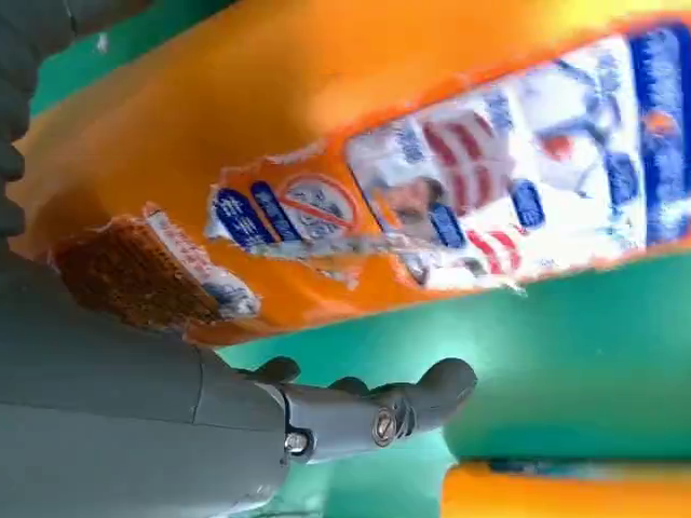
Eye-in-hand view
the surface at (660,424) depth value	20.6 cm
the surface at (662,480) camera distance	22.4 cm
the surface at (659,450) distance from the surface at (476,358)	11.4 cm
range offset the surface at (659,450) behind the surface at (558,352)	4.4 cm
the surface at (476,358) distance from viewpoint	19.7 cm
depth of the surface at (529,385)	20.4 cm
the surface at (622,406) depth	20.0 cm
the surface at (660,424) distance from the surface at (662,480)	4.1 cm
